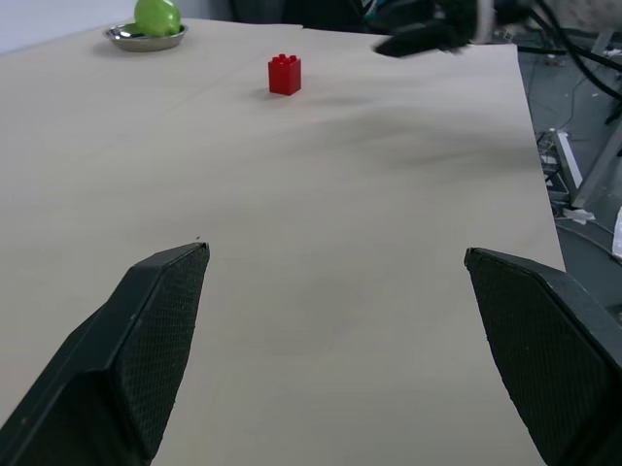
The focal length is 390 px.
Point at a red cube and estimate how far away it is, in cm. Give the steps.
Location: (284, 68)
Opposite edges: (284, 54), (284, 94)
Size in pixels = 94 - 54 = 40 px
Actual size ≈ 4.8 cm
Distance = focal length × actual size / size in pixels = 390 × 4.8 / 40 = 46.8 cm
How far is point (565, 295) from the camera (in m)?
0.068
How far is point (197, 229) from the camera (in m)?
0.285
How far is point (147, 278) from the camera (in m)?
0.072
